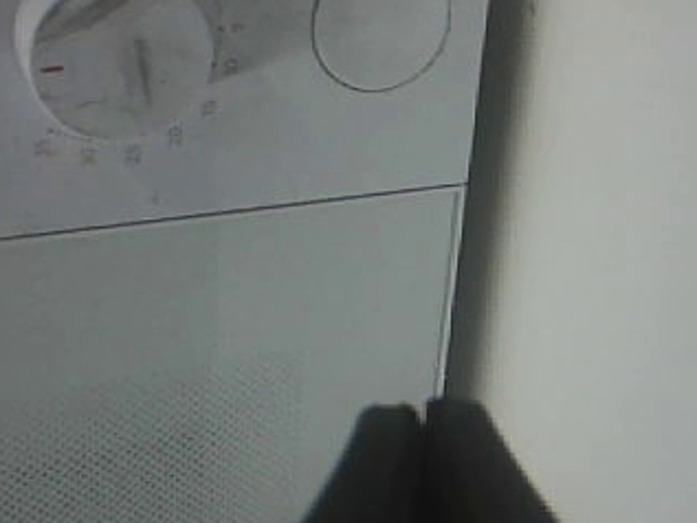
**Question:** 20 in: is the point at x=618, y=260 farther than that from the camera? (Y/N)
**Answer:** N

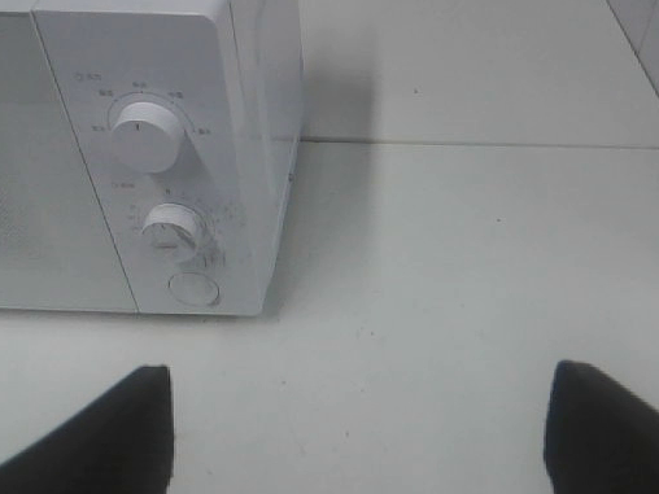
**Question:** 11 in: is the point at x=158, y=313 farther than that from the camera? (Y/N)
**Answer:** Y

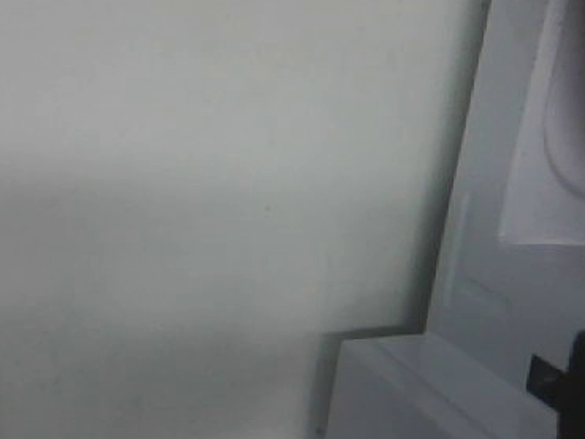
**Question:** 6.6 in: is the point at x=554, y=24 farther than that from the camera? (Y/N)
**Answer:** Y

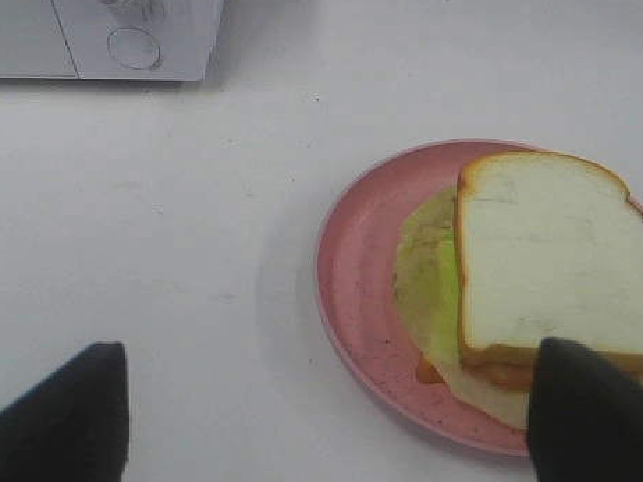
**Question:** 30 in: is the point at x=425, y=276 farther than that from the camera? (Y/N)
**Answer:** N

